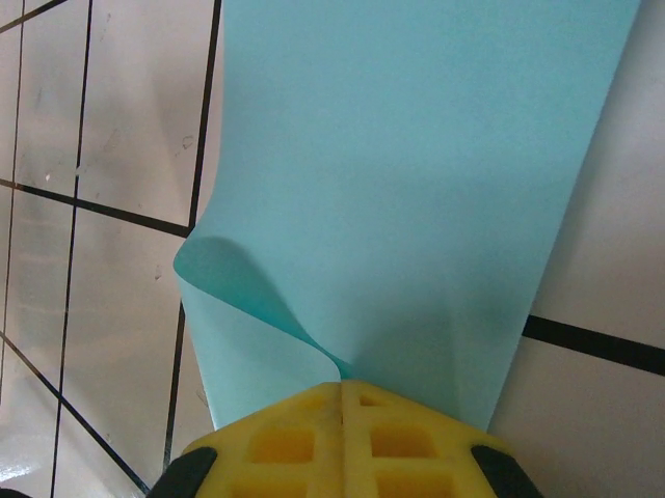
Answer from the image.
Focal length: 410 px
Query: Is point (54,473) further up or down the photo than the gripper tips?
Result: down
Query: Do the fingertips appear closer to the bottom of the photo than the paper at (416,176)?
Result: yes
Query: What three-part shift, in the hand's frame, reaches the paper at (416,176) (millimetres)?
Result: right by 15, up by 49, forward by 15
